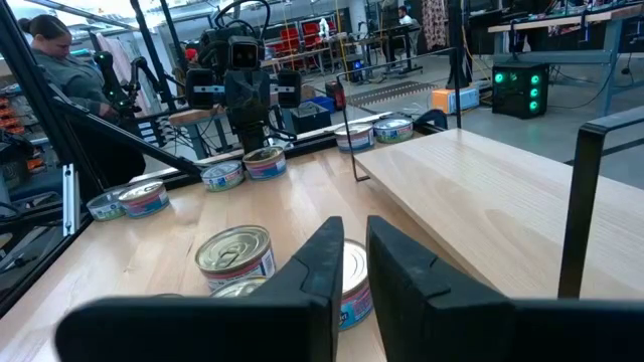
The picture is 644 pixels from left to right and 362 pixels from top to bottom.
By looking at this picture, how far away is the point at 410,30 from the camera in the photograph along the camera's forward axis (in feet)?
12.804

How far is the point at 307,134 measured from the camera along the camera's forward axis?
2.734ft

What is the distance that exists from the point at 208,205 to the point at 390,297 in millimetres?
574

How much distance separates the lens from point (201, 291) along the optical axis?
1.254 ft

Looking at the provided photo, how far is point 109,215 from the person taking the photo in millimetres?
651

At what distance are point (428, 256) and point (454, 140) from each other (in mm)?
502

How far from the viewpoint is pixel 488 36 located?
3518 mm

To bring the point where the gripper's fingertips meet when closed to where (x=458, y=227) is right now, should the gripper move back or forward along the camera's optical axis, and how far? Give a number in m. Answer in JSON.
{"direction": "forward", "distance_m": 0.211}

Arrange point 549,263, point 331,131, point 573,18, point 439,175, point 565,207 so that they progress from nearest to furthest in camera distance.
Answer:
point 549,263 < point 565,207 < point 439,175 < point 331,131 < point 573,18

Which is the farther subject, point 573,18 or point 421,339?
point 573,18

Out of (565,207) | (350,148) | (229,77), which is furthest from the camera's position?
(350,148)

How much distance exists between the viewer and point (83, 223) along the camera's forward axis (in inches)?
25.27

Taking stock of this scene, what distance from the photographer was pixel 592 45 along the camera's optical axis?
2.639 meters

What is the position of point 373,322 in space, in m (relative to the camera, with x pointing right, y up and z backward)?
(0.048, -0.125, -0.292)

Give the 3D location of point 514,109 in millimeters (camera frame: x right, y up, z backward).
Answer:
(1843, 693, -3087)

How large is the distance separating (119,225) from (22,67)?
347 mm

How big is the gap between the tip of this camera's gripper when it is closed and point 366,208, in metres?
0.374

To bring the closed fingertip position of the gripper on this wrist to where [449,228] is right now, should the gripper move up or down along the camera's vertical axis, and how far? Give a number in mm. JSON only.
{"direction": "down", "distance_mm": 27}

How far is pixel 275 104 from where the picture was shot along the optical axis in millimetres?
649

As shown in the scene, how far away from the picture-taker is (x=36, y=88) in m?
0.629

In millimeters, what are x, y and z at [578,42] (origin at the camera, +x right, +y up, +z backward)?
(2160, 1168, -2719)

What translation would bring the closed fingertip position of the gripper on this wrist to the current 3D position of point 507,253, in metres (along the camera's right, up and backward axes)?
(0.147, -0.042, -0.165)

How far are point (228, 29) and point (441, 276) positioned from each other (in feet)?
2.004

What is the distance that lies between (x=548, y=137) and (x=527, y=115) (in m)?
0.600

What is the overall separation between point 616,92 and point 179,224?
11.637 feet

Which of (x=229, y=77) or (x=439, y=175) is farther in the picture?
(x=229, y=77)

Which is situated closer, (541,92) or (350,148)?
(350,148)
